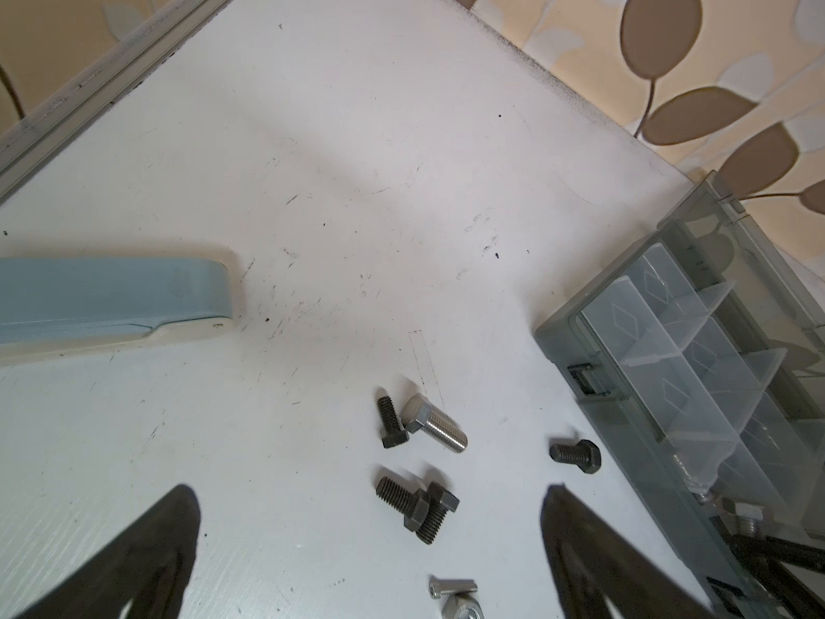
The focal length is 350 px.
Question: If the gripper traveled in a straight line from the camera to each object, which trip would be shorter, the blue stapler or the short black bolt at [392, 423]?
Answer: The blue stapler.

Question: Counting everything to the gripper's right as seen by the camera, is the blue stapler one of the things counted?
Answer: No.

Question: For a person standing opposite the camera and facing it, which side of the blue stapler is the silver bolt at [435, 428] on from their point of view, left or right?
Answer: Left.

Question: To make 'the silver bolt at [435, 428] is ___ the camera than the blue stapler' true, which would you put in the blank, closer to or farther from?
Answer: Farther from.

